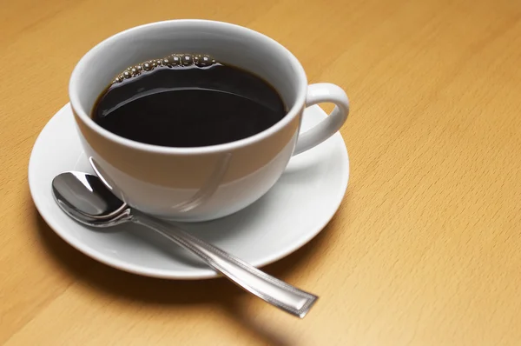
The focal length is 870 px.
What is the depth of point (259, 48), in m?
0.413
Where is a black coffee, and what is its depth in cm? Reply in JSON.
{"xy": [187, 103], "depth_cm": 40.9}
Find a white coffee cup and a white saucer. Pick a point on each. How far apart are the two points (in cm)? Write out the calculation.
White coffee cup: pixel (199, 166), depth ≈ 35.0 cm
White saucer: pixel (232, 232), depth ≈ 38.8 cm
Difference in the image plane ≈ 3.1 cm
Depth difference = 38.8 - 35.0 = 3.8 cm
Total distance = √(difference in the image plane² + depth difference²) = √(3.1² + 3.8²) = 4.9 cm
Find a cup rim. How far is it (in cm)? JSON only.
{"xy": [188, 149], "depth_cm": 34.5}
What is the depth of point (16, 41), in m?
0.518
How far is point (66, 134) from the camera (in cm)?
42.9
